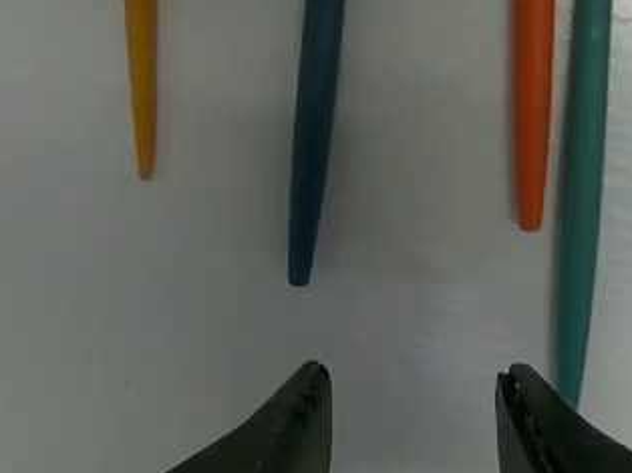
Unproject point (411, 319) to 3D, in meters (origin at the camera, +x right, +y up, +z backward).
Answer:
(0.023, -0.019, -0.183)

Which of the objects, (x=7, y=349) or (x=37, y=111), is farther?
(x=7, y=349)

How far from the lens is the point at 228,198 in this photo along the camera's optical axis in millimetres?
183

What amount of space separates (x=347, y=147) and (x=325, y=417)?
64mm

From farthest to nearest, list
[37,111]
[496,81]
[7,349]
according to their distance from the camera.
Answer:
[7,349] → [37,111] → [496,81]

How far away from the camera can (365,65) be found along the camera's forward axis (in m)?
0.168

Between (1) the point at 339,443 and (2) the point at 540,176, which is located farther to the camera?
(1) the point at 339,443

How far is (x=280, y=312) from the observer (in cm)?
18.9

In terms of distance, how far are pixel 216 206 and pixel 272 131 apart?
2.2 centimetres

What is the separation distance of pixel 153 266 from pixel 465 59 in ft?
0.284

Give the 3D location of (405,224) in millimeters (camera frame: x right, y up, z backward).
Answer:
(20, 3, -177)

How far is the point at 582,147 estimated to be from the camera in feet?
0.530

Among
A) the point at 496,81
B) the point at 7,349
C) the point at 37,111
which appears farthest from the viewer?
the point at 7,349

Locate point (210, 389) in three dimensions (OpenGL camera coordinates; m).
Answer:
(-0.026, -0.038, -0.200)

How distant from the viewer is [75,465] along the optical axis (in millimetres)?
215

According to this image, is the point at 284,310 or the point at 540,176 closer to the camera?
the point at 540,176

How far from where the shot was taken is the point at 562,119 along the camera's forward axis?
163mm

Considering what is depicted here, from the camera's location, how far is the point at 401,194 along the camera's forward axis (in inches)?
6.88

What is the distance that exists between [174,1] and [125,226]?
2.06 inches

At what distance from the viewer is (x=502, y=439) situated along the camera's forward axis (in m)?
0.140

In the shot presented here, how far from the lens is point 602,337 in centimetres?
17.5

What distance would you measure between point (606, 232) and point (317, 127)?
6.7 cm
